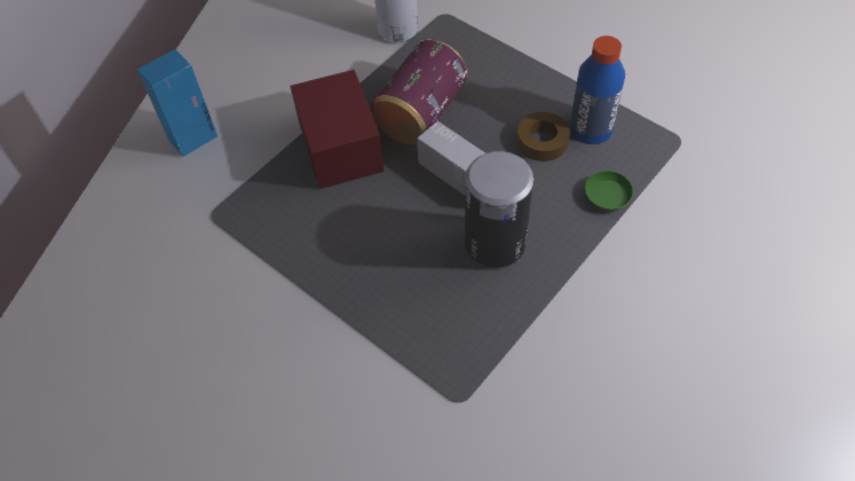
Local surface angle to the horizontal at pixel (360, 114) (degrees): 0
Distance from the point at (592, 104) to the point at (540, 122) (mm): 75
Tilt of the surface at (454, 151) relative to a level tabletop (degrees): 0
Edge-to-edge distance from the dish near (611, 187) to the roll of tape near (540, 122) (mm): 50
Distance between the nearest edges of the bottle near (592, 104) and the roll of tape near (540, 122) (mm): 7
